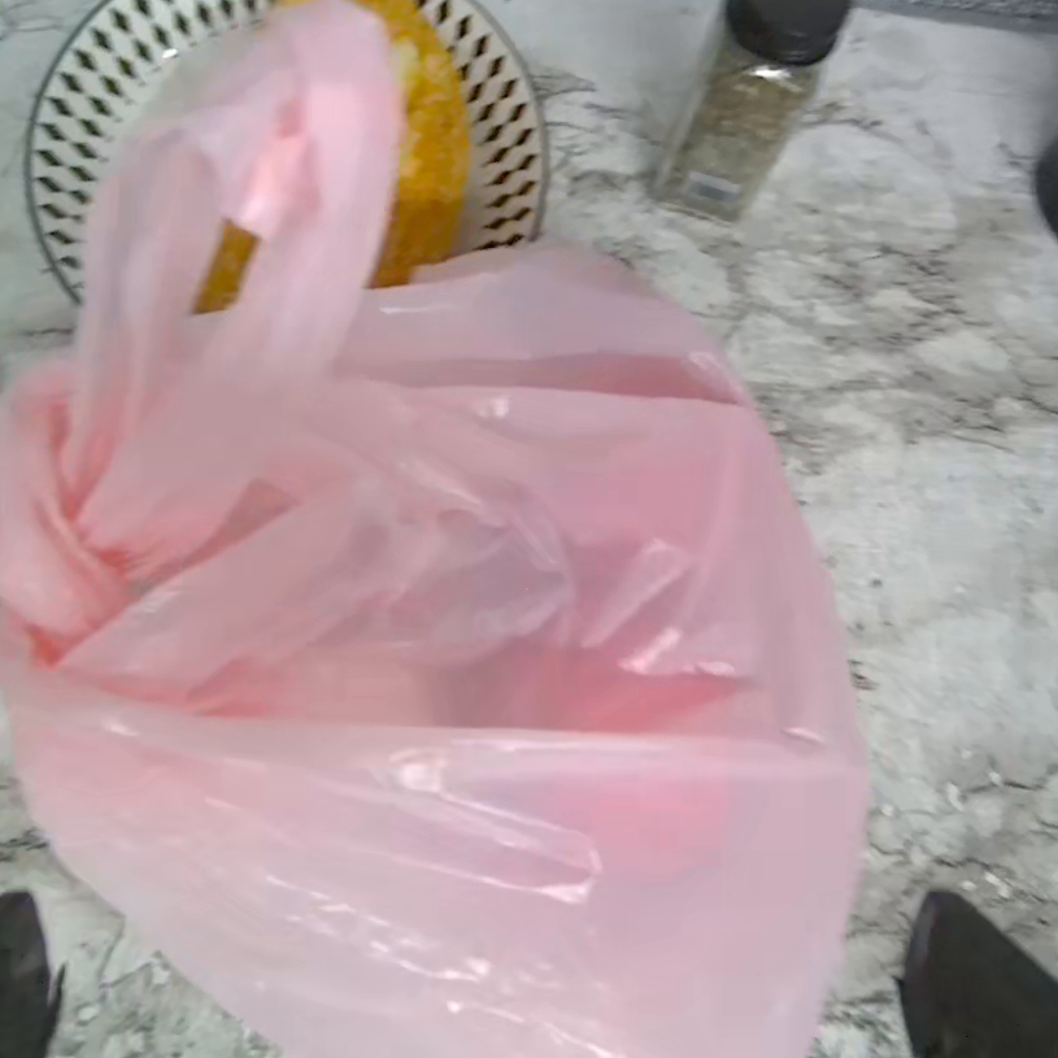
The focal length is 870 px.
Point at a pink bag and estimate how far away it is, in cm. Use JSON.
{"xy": [418, 660], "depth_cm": 18.4}
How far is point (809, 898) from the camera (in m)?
0.21
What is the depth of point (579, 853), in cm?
19.5
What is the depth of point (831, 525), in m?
0.35
